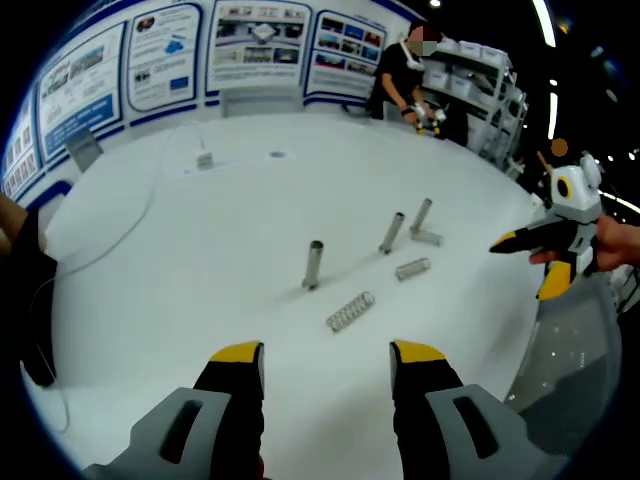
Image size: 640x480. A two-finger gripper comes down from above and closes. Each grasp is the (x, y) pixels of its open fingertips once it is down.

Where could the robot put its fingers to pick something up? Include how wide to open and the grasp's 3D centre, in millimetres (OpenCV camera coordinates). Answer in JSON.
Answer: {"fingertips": [[405, 259], [420, 279]], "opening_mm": 34, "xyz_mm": [111, 31, 245]}

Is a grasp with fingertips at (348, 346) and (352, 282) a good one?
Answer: No

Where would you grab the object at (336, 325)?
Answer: [[322, 332], [374, 292]]

